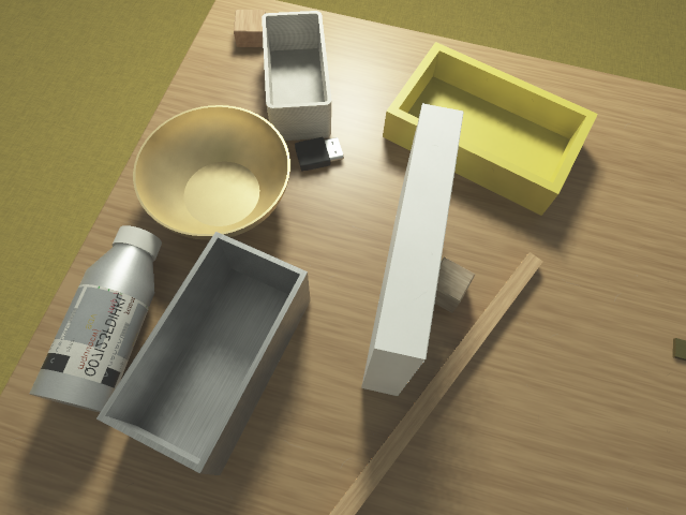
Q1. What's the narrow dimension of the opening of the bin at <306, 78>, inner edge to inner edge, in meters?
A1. 0.044

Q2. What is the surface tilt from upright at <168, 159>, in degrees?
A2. 39

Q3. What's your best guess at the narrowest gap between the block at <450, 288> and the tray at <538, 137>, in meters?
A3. 0.085

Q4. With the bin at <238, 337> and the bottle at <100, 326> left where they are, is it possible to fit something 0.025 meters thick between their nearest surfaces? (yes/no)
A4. no

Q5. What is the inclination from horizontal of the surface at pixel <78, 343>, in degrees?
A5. 5

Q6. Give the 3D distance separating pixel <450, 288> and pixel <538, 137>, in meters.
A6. 0.173

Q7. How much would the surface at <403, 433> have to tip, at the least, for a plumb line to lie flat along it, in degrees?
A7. 90

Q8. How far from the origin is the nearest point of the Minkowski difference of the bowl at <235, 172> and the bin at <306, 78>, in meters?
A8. 0.010

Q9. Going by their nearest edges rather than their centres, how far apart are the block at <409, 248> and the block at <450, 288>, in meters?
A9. 0.005

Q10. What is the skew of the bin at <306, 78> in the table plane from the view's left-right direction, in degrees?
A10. 84

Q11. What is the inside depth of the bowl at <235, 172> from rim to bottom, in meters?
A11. 0.036

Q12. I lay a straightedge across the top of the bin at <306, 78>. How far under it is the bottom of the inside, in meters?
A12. 0.038

